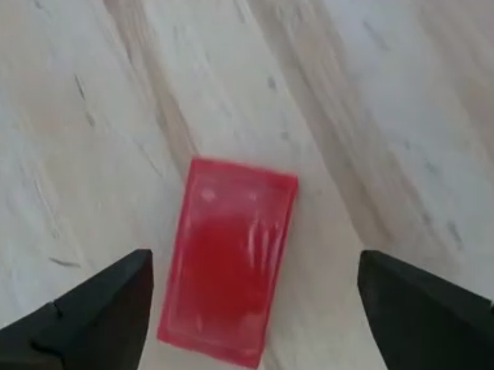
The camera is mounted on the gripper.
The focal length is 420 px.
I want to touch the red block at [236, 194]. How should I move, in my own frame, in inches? Estimate: 0.1 in left, 0.4 in up and 1.0 in forward.
